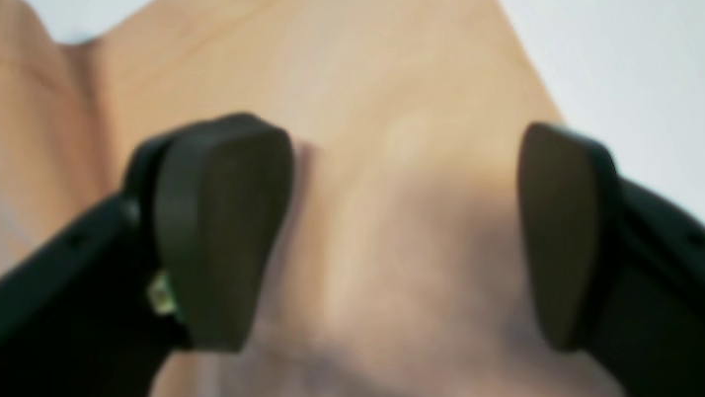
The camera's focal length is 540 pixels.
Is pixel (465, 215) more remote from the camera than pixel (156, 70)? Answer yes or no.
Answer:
no
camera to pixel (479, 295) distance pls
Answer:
0.122 m
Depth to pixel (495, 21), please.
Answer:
0.151 m
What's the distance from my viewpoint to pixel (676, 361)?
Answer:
0.068 m
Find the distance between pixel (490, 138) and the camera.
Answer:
0.130 m
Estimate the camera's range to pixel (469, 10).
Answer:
0.154 m
